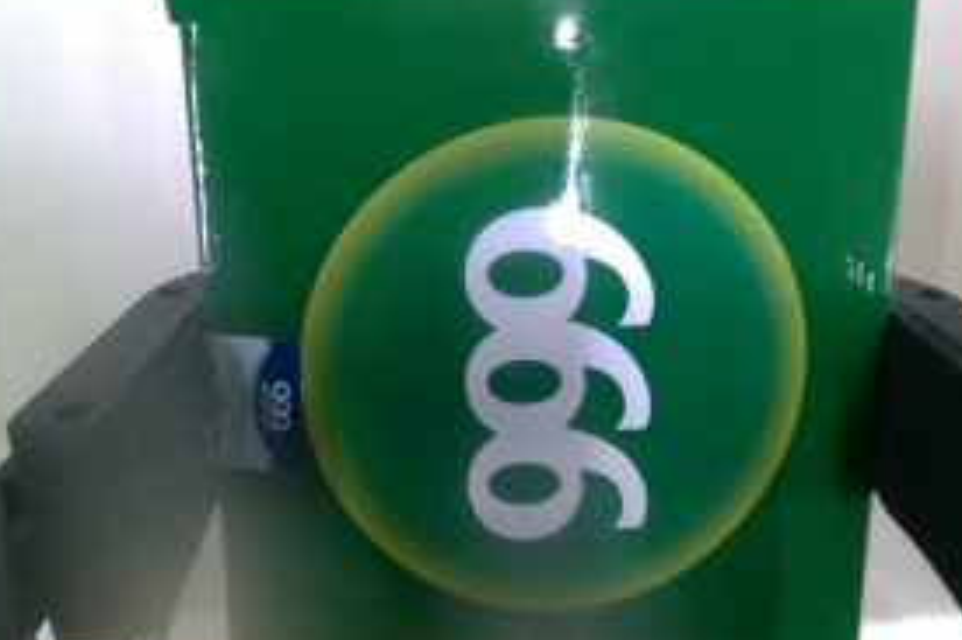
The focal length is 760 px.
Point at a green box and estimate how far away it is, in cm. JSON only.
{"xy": [547, 159], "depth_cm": 7.7}
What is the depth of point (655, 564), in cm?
8.5
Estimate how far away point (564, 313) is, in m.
0.08
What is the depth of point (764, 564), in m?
0.09
